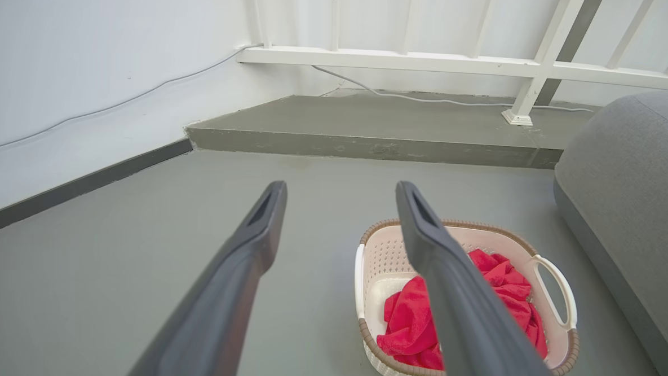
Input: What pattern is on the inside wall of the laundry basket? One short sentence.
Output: It has rows of small holes.
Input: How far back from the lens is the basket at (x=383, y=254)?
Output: Approx. 51.0cm.
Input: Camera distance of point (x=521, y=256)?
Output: Approx. 45.2cm.
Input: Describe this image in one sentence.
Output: Two dark gripper fingers reach over a grey floor toward a light-coloured basket holding red fabric, with a low step, a white railing and a grey padded-looking object in the background.
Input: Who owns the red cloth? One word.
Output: Unknown
